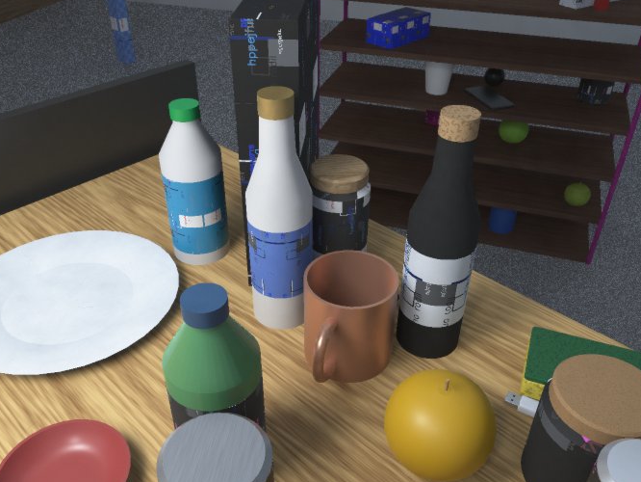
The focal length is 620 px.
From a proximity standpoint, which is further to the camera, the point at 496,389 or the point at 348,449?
the point at 496,389

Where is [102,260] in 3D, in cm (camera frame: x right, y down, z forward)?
(-24.6, 2.2, 69.0)

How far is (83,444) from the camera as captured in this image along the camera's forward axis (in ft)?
1.59

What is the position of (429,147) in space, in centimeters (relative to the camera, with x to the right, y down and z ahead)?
(30.9, -26.5, 176.0)

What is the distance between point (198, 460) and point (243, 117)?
1.029 ft

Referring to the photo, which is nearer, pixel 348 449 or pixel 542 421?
pixel 542 421

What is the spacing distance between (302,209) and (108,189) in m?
0.40

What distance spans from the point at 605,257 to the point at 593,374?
1.51 m

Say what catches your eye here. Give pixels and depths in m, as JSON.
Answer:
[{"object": "bottle", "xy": [278, 215], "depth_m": 0.532}, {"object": "jar", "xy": [340, 203], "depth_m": 0.580}, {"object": "plate", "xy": [61, 302], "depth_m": 0.633}]

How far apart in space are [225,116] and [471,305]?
213.4 centimetres

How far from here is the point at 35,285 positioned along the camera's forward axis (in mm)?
654

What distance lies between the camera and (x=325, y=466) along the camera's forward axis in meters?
0.48

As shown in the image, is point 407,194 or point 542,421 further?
point 407,194

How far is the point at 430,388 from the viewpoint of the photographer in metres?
0.45

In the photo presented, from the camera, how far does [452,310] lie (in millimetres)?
547

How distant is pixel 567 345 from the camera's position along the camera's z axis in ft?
1.83

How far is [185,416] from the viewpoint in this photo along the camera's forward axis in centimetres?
40.7

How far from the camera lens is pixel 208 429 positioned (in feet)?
1.18
